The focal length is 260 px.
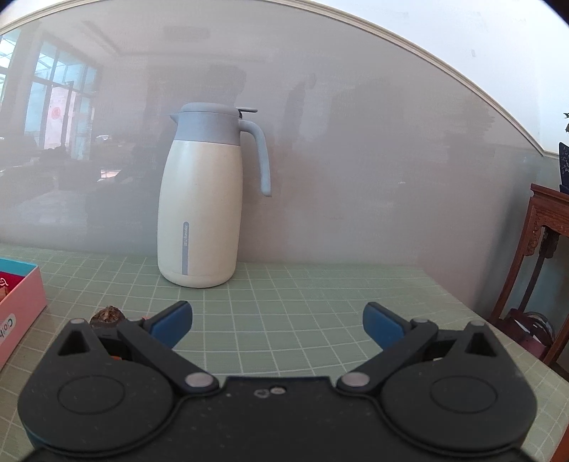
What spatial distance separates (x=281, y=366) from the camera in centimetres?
25.3

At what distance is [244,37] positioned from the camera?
372 millimetres

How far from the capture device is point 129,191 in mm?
416

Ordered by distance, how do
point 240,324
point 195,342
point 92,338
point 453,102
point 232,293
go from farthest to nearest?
point 453,102 > point 232,293 > point 240,324 > point 195,342 > point 92,338

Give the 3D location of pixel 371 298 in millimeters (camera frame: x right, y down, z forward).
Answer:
(154, 94, 421)

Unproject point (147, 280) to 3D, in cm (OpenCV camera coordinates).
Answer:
(-20.0, 5.7, 36.5)

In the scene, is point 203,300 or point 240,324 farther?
point 203,300

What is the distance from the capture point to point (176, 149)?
0.33 meters

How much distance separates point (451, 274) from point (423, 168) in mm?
352

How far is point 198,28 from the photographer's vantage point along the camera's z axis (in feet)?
1.14

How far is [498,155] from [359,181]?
1.854 ft

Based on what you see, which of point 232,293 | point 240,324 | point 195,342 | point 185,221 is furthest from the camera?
point 232,293

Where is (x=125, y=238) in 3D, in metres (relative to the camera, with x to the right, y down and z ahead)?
(-0.290, -0.008, 0.437)

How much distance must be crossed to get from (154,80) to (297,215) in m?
0.37

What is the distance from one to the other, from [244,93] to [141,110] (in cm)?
18.5

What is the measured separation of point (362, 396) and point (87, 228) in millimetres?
535

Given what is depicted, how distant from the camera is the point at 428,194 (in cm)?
56.5

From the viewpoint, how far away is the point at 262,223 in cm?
49.1

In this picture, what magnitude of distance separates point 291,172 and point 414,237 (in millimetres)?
352

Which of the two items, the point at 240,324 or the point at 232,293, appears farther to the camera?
the point at 232,293

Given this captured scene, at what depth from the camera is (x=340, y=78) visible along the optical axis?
0.44m

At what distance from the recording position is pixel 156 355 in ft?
0.21

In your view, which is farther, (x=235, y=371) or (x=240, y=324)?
(x=240, y=324)
